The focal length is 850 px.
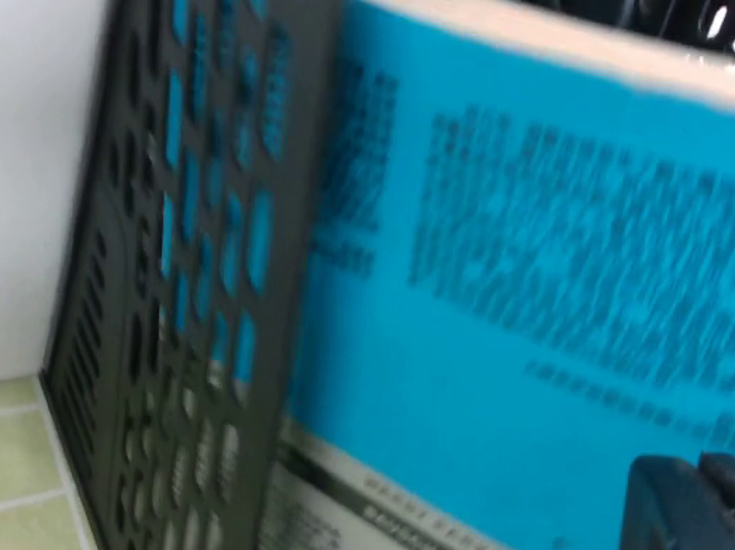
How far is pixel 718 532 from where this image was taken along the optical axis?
0.297ft

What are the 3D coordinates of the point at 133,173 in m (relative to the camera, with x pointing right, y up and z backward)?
(-0.075, 0.032, -0.275)

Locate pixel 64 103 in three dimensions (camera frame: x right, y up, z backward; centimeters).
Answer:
(-10.5, 5.9, -30.0)

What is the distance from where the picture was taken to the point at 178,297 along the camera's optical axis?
258mm

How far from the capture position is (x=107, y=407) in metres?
0.331

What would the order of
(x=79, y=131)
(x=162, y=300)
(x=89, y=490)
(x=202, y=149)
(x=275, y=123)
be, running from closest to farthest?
(x=275, y=123) → (x=202, y=149) → (x=162, y=300) → (x=79, y=131) → (x=89, y=490)

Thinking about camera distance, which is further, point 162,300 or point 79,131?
point 79,131

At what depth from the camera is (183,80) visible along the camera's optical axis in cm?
23.1

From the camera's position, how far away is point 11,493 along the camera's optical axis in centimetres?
36.6

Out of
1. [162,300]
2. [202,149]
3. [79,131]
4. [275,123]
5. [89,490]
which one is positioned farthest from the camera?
[89,490]

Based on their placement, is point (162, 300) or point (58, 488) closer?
point (162, 300)

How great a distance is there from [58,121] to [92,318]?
78 millimetres

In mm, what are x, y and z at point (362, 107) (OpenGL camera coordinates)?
(-1, 35, -181)

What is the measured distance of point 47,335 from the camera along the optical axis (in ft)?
1.285

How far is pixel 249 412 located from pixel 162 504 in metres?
0.091

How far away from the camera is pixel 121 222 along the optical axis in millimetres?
287

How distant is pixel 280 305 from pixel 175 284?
6.9cm

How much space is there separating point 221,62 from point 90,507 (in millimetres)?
232

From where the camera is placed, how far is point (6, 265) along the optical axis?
0.347m

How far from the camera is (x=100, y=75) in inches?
11.25

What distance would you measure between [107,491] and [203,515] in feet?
0.323

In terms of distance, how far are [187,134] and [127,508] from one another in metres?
0.163

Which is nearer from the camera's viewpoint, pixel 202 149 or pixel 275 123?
pixel 275 123
